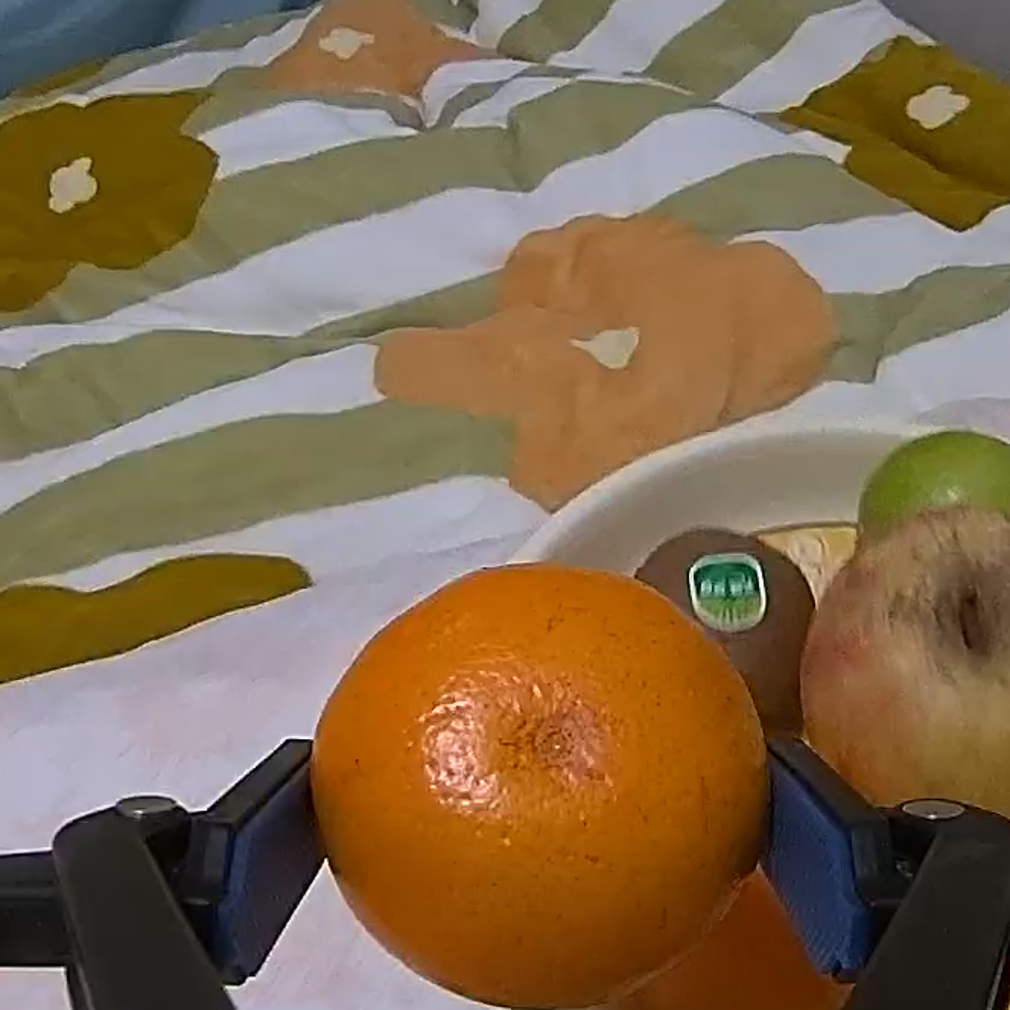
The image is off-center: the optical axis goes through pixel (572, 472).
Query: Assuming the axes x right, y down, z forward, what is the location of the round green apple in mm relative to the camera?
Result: (105, -10, 277)
